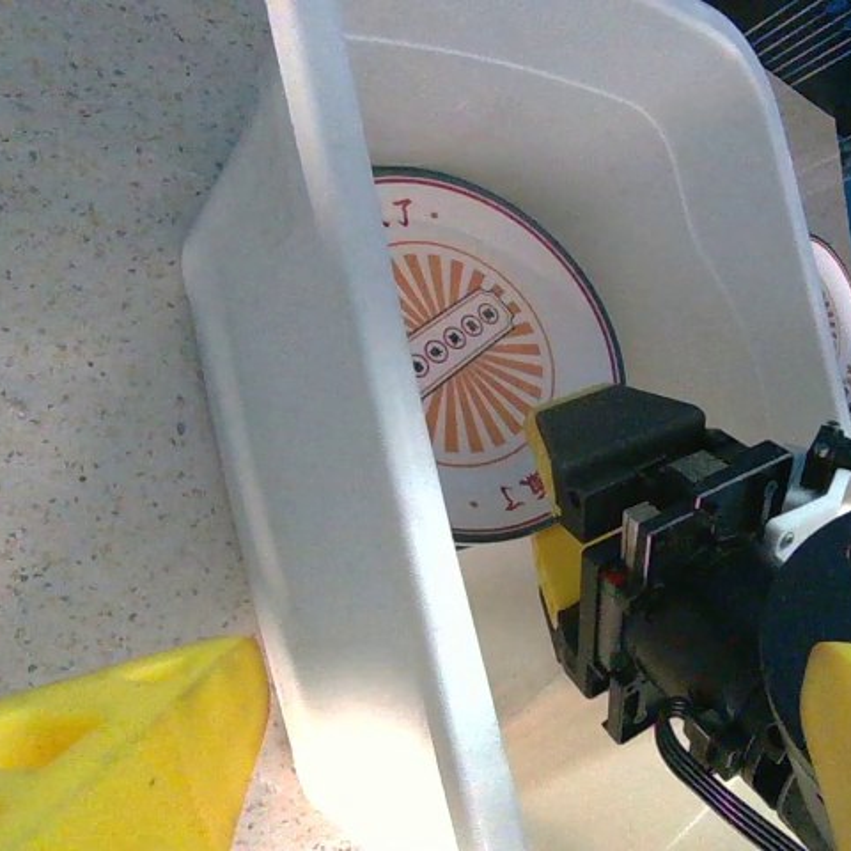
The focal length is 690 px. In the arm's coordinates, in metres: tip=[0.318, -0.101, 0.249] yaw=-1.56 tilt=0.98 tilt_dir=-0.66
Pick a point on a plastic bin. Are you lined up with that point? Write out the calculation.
Plastic bin: pixel (616, 116)
Spot straight below the gripper: (124, 617)
Gap right in the image ~ 0.148 m
Gap up in the image ~ 0.224 m
Image right, in the arm's axes = (cos(yaw), sin(yaw)) = (cos(-1.56), sin(-1.56)) = (0.011, -1.000)
Image up, in the arm's axes = (-sin(yaw), cos(yaw)) = (1.000, 0.011)
Move = gap right * image right + gap up * image up = 0.148 * (0.011, -1.000) + 0.224 * (1.000, 0.011) = (0.226, -0.146) m
Target = tip + move = (0.318, -0.101) + (0.226, -0.146) = (0.544, -0.247) m
Length of the move = sqrt(0.226**2 + (-0.146)**2) = 0.269 m
Lined up (within 0.02 m)? 0.269 >= 0.02, so no
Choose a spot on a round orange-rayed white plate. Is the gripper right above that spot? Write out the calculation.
Round orange-rayed white plate: pixel (509, 332)
Spot straight below the gripper: (124, 617)
Gap right in the image ~ 0.145 m
Gap up in the image ~ 0.137 m
Image right, in the arm's axes = (cos(yaw), sin(yaw)) = (cos(-1.56), sin(-1.56)) = (0.011, -1.000)
Image up, in the arm's axes = (-sin(yaw), cos(yaw)) = (1.000, 0.011)
Move = gap right * image right + gap up * image up = 0.145 * (0.011, -1.000) + 0.137 * (1.000, 0.011) = (0.139, -0.143) m
Target = tip + move = (0.318, -0.101) + (0.139, -0.143) = (0.457, -0.244) m
Length of the move = sqrt(0.139**2 + (-0.143)**2) = 0.199 m
Lined up (within 0.02 m)? 0.199 >= 0.02, so no
